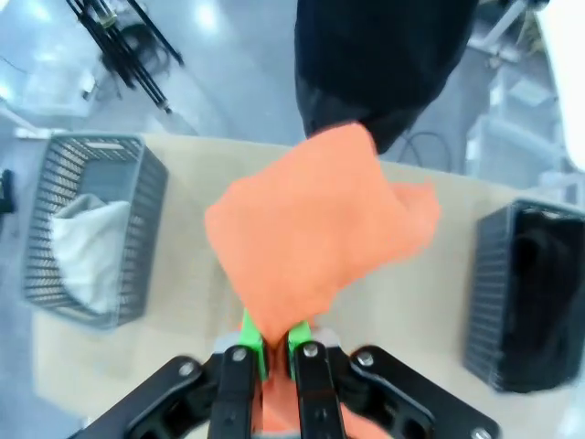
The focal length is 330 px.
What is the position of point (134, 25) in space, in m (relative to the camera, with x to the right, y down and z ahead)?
(-0.983, -1.267, 1.638)

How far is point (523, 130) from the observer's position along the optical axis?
1333mm

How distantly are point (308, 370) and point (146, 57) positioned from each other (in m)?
1.996

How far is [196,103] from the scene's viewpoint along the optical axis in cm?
153.8

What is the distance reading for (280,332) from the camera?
12.3 cm

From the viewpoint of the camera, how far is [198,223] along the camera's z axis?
0.564m

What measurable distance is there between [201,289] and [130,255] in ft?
0.462

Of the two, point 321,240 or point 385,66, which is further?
point 385,66

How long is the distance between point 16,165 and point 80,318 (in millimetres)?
1845

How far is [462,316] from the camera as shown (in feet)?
1.728

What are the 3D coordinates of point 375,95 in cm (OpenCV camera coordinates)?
(15.5, -24.7, 57.5)

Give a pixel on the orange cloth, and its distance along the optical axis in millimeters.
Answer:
(320, 230), 126 millimeters

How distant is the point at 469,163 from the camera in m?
1.412

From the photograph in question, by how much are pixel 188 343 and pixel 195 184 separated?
0.280 metres

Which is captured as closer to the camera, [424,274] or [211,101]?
[424,274]

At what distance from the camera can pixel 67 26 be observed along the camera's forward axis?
1563 millimetres

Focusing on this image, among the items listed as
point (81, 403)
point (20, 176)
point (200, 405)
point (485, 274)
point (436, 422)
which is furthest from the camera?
point (20, 176)

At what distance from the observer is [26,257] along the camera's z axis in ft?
1.463
